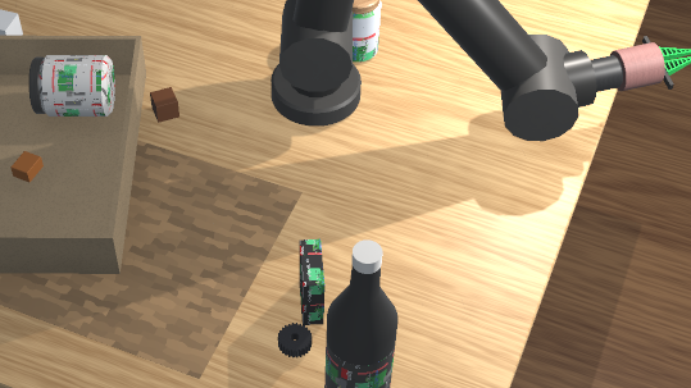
closer to viewer the gear at (295, 339) vs the bottle at (360, 346):
bottle
closer to viewer the block at (1, 23) vs the spot at pixel (122, 188):
spot at pixel (122, 188)
closer to viewer the spot at pixel (523, 0) vs the spot at pixel (128, 144):
spot at pixel (128, 144)
lens-to-spot at pixel (254, 297) distance (meters):
1.47
the spot at pixel (72, 101) z distance from camera (meters):
1.61
depth of the spot at pixel (108, 95) (meters):
1.63
distance from camera to the spot at pixel (268, 195) (meters):
1.58
